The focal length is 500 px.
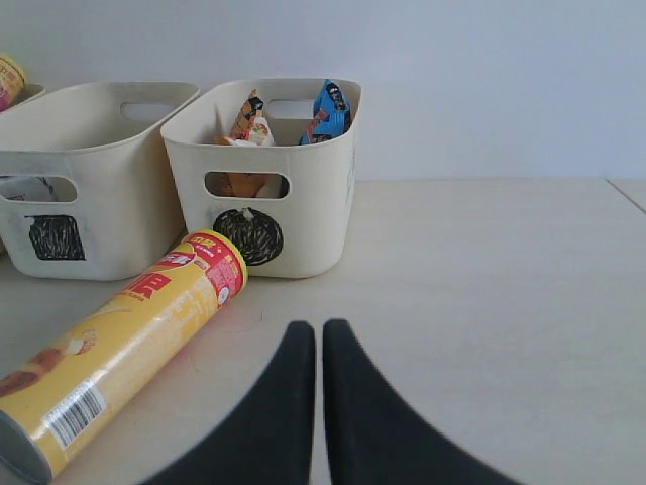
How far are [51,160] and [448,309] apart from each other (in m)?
0.370

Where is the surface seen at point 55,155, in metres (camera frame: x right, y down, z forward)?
(-0.227, -0.058, 0.427)

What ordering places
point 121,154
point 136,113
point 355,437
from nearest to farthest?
point 355,437
point 121,154
point 136,113

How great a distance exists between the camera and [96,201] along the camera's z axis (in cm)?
45.0

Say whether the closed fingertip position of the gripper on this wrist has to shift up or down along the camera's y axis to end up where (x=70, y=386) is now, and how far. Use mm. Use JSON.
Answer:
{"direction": "down", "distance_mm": 65}

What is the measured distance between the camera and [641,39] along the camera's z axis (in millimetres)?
590

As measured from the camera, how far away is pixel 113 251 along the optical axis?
481mm

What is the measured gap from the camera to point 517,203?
0.631 m

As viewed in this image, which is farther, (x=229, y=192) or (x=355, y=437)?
(x=229, y=192)

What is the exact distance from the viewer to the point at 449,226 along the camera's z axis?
0.584 m

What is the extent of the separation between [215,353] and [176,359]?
31 mm

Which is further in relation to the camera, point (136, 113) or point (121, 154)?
point (136, 113)

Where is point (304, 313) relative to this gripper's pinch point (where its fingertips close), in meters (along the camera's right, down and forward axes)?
(-0.015, 0.050, 0.329)

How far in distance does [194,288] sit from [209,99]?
0.274 metres

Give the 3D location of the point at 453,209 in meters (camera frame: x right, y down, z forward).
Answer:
(0.165, -0.016, 0.622)

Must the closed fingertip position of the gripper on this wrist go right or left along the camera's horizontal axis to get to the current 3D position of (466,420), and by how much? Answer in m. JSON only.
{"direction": "right", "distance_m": 0.100}

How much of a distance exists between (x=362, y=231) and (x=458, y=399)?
0.254 metres

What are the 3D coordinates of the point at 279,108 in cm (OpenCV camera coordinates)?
(-5.6, -15.1, 65.7)

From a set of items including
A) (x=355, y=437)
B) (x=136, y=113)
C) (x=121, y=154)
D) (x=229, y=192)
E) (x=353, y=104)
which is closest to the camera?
(x=355, y=437)

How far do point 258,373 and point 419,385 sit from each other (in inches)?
4.83

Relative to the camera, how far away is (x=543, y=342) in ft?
1.343

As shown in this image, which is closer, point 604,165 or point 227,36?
point 227,36

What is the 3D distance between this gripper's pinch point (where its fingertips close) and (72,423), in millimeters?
239

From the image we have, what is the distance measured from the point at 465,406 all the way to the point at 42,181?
41.8cm

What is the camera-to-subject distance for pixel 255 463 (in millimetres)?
63

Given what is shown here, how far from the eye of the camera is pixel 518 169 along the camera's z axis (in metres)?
0.683

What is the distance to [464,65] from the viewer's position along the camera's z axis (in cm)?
61.7
